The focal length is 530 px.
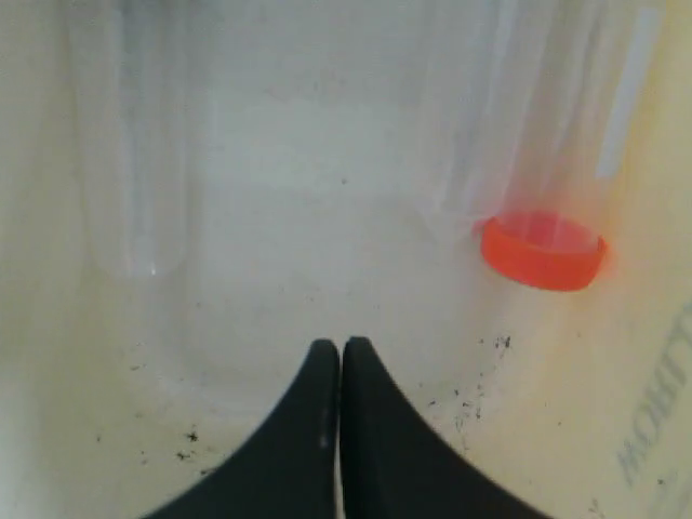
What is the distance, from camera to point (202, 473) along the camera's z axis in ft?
0.665

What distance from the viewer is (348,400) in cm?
9.3

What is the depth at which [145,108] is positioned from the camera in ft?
0.533

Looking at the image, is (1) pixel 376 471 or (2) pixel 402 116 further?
(2) pixel 402 116

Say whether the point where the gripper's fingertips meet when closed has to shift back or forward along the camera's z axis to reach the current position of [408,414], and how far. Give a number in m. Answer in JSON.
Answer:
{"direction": "back", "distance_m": 0.035}

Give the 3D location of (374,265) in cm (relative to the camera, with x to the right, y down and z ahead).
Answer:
(1.1, 1.0, 18.9)

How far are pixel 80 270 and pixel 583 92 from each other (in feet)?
0.549

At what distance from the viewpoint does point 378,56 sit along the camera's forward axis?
6.24 inches

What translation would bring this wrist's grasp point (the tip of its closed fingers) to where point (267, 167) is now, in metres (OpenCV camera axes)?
(-0.024, -0.055, 0.053)

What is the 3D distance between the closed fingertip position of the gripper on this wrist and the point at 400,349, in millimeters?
89

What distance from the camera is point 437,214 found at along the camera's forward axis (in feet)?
0.590

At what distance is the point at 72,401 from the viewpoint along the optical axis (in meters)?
0.178

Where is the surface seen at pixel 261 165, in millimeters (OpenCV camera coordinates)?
(-27, -23, 173)

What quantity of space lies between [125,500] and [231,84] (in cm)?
14.2

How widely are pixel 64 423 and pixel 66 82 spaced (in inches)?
4.18

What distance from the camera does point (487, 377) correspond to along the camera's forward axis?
211 millimetres

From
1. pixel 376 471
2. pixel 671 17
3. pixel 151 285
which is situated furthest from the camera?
pixel 151 285

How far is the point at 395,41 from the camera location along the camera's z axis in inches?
6.16

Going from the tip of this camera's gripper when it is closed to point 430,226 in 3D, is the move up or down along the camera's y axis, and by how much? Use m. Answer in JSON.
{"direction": "up", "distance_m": 0.036}

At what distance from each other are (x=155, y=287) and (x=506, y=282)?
126mm

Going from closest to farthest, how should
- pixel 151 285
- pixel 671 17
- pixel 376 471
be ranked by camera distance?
1. pixel 376 471
2. pixel 671 17
3. pixel 151 285

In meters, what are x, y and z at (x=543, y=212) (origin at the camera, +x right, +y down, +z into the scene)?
(0.064, -0.008, 0.172)

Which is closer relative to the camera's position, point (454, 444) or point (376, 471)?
point (376, 471)

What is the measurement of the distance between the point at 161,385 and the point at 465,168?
0.142m

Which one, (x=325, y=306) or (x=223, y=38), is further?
(x=325, y=306)

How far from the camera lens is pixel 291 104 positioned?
0.165m

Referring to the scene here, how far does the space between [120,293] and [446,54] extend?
0.447ft
